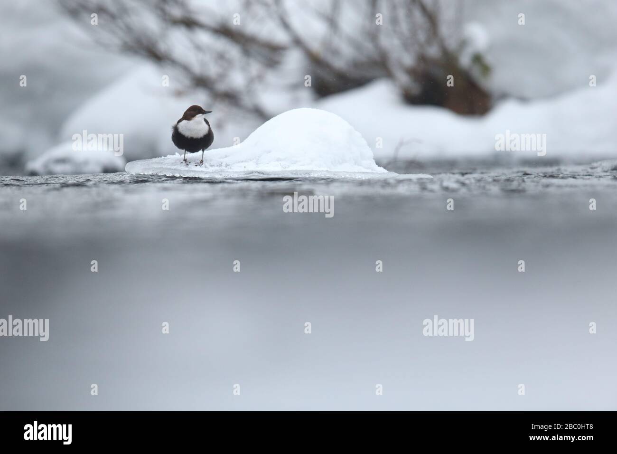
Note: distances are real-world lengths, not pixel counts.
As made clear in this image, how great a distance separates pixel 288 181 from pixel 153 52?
10.3 feet

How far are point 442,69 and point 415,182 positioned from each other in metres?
2.72

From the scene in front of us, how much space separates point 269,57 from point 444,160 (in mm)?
2163

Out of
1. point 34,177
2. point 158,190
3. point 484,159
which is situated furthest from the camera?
point 484,159

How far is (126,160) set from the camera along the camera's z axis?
6.23 metres

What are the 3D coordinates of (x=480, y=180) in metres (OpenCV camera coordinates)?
(1.30, -0.35, 4.98)

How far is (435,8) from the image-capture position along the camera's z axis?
21.7 feet

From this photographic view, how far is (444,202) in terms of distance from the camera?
439cm

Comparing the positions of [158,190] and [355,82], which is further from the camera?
[355,82]

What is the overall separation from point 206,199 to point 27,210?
114cm

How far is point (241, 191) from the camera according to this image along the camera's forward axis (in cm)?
432

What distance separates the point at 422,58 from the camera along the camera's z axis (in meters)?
6.78

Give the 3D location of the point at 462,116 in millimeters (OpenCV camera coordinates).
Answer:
(1592, -1144, 6824)

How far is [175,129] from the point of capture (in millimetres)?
4957

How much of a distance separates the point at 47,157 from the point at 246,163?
7.40 feet

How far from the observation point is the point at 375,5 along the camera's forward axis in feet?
21.7

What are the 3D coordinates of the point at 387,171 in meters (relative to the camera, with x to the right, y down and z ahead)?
(0.60, -0.43, 5.02)

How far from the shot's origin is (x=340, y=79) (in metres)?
6.94

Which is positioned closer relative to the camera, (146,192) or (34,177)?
(146,192)

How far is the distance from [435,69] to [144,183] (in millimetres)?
3619

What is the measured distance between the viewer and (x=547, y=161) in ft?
20.3

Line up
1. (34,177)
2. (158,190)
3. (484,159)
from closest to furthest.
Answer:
1. (158,190)
2. (34,177)
3. (484,159)

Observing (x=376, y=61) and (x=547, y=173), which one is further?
(x=376, y=61)
